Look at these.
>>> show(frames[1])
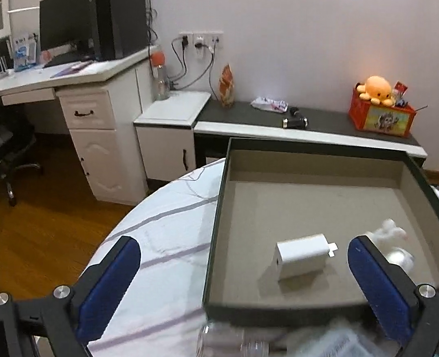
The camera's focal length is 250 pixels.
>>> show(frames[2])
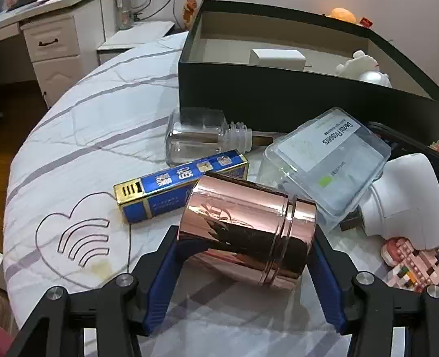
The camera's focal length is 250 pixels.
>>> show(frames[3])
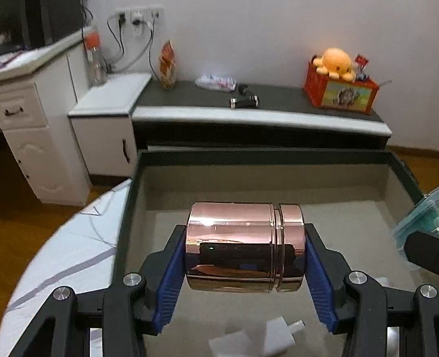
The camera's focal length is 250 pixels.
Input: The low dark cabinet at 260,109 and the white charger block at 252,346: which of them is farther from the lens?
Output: The low dark cabinet
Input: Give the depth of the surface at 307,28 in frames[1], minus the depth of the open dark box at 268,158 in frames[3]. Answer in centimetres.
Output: 81.4 centimeters
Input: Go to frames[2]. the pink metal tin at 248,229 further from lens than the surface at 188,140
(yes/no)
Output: No
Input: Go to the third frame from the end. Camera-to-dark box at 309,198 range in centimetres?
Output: 32.4 centimeters
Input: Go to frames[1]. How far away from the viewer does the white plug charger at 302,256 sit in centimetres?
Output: 21.3 centimeters
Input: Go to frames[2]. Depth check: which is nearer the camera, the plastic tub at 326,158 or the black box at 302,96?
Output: The plastic tub
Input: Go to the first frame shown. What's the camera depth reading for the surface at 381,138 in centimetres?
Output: 105.9 centimeters
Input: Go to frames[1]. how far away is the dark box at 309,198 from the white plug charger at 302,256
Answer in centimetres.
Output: 12.8 centimeters
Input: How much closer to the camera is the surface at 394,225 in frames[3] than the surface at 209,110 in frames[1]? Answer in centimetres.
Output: 103.7 centimeters
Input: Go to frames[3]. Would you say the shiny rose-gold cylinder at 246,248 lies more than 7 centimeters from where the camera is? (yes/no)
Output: Yes
